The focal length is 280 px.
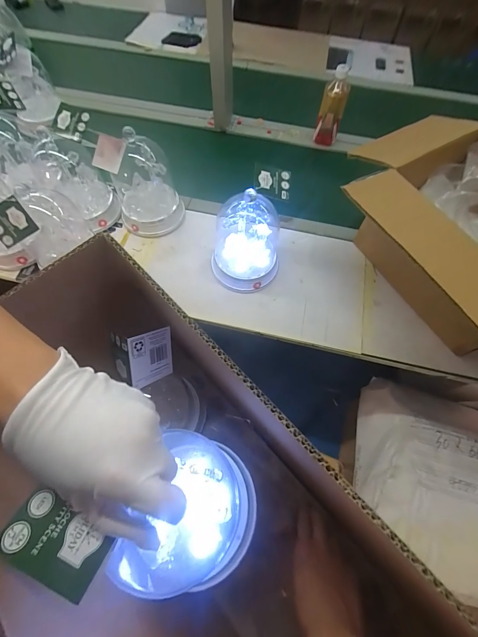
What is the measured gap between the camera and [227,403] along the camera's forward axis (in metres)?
0.513

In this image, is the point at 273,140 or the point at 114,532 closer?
the point at 114,532

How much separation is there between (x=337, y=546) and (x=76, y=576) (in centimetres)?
33.5

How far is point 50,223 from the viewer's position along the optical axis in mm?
590

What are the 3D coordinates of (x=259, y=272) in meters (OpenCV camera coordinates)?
(0.045, -0.100, 0.610)

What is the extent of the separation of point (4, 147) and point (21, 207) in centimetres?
33.9

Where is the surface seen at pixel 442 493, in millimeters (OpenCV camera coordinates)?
(512, 440, 709)

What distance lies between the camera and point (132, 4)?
1.134 m

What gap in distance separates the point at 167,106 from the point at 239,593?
1.210m

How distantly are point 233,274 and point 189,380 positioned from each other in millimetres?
243

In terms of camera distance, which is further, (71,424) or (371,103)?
(371,103)

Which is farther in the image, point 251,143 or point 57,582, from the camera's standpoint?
point 251,143

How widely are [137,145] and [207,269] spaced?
0.925 feet

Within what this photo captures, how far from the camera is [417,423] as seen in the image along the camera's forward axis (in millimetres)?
774

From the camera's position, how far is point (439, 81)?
3.776 feet

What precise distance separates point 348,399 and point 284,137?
41.14 inches

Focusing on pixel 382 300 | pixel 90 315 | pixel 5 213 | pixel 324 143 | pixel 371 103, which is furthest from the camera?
pixel 371 103

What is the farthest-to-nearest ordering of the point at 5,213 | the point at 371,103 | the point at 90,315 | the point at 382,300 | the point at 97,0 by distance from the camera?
the point at 97,0 > the point at 371,103 > the point at 382,300 > the point at 5,213 > the point at 90,315

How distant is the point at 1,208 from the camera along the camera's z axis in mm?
470

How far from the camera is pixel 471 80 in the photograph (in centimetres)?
116.3

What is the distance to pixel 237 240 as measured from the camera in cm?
60.5

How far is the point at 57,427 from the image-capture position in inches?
6.75

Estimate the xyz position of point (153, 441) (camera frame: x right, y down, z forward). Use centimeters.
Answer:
(-5.7, 8.3, 19.0)
